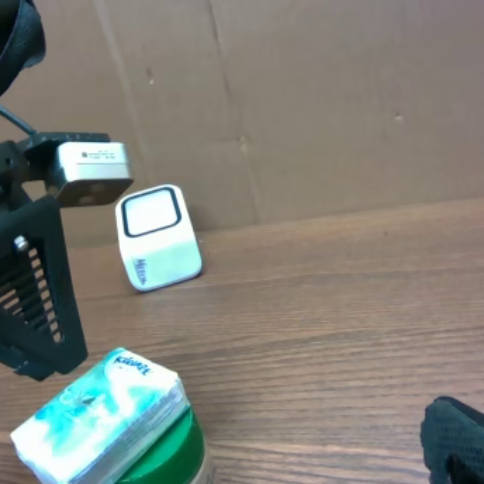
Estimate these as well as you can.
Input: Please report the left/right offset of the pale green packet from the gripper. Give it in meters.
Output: left 0.055
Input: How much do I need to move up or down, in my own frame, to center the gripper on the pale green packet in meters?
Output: down 0.093
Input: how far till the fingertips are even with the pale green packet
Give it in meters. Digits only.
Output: 0.083
